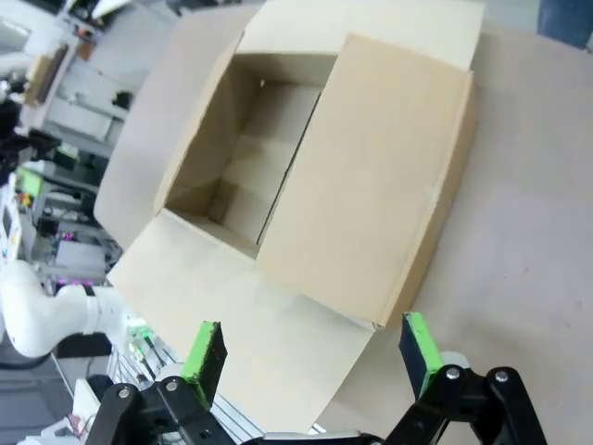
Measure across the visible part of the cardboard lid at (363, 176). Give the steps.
Real size ≈ 12.3 cm
Opposite edges: (299, 152), (437, 205)
Size in pixels = sqrt((437 - 299)^2 + (205 - 152)^2) = 148 px
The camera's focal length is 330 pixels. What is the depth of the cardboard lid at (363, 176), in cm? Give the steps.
Distance from the camera = focal length * real size / size in pixels = 330 * 12.3 / 148 = 27.4 cm
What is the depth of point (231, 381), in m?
0.289
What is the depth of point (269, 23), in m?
0.418
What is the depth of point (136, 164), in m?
0.692
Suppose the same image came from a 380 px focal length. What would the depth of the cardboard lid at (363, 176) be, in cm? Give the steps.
Distance from the camera = focal length * real size / size in pixels = 380 * 12.3 / 148 = 31.6 cm
